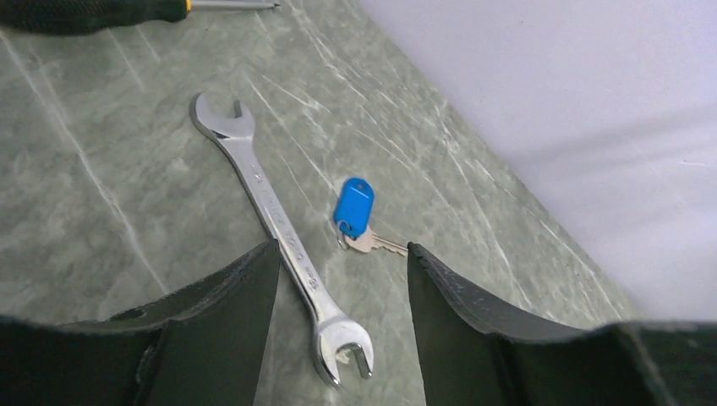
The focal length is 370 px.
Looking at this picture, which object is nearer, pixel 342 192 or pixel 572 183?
pixel 342 192

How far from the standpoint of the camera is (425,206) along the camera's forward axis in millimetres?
288

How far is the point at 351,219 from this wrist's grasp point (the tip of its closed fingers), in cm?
7.7

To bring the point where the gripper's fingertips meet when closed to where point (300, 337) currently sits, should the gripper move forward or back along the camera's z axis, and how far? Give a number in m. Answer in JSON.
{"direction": "forward", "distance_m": 0.020}

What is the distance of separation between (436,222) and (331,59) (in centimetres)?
16.6

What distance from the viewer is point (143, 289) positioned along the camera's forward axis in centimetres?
14.0

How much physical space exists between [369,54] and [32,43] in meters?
0.268

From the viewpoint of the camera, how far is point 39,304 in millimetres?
120

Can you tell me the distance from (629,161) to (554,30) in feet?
0.599

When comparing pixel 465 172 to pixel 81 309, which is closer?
pixel 81 309

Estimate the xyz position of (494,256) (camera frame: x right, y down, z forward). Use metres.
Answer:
(0.118, 0.044, 0.315)

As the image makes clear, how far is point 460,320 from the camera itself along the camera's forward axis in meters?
0.074

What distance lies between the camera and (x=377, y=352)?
7.56 inches

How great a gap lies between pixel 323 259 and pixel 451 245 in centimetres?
12.3

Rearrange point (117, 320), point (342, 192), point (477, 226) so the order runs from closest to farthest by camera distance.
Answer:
point (117, 320) → point (342, 192) → point (477, 226)

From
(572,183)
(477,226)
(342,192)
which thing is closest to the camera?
(342,192)

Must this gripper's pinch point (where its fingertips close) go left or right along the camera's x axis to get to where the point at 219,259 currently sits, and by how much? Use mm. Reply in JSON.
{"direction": "left", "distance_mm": 57}

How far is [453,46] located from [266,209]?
36.9cm

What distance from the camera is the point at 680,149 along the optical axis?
1.350ft

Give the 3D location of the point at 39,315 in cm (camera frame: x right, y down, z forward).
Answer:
(-10.4, 3.6, 11.8)

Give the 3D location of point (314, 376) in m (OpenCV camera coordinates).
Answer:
(-0.019, 0.078, 0.165)

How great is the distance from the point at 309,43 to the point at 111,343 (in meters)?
0.301

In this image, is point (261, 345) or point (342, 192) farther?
point (342, 192)

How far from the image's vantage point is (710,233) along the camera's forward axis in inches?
17.48

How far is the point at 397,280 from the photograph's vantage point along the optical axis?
229 mm

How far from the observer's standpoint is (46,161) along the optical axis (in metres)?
0.142

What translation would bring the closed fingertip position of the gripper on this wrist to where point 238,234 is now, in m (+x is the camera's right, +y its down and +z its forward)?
(-0.052, -0.003, 0.028)
